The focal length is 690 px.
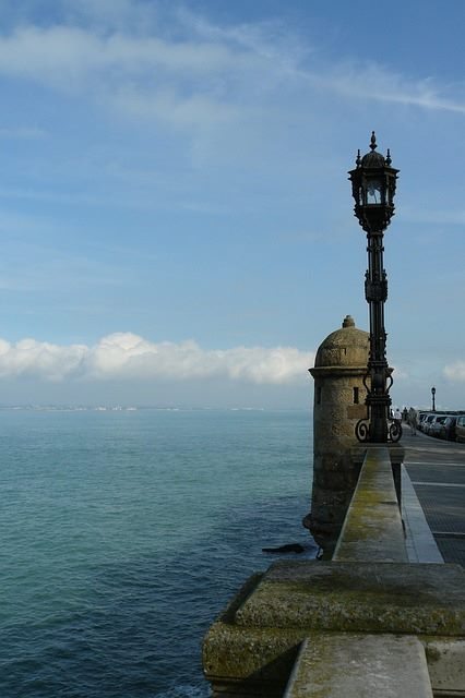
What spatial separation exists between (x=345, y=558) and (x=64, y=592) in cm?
1908

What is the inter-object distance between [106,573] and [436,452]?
15.3 m

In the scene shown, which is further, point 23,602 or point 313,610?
point 23,602

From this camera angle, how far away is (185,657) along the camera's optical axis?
16.1 metres

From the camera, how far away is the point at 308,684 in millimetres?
2148

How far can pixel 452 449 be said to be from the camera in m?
31.7

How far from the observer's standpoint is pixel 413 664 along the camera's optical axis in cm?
228

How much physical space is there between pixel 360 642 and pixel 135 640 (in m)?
16.3

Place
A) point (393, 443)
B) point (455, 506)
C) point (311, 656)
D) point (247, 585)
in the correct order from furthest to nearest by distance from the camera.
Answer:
point (455, 506) → point (393, 443) → point (247, 585) → point (311, 656)

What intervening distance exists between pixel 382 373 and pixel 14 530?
24.3 m

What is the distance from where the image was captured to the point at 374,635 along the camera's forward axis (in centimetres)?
255

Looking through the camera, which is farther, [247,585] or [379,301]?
[379,301]

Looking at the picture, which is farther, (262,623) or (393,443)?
(393,443)

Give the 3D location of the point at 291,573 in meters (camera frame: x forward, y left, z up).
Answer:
(3.23, -0.28, -1.05)

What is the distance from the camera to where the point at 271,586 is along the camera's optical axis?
2953 millimetres

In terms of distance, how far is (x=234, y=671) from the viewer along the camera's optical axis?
8.42 feet

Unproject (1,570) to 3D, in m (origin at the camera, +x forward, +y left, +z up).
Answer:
(24.09, 8.09, -7.79)

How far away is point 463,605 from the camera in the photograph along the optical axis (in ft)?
8.72

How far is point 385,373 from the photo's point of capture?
41.4ft

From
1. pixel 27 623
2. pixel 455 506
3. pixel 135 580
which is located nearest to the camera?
pixel 455 506

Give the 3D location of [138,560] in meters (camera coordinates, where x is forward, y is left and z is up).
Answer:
(25.64, 3.52, -7.88)

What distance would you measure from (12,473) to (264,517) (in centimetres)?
3048

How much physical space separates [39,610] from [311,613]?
19.4 m
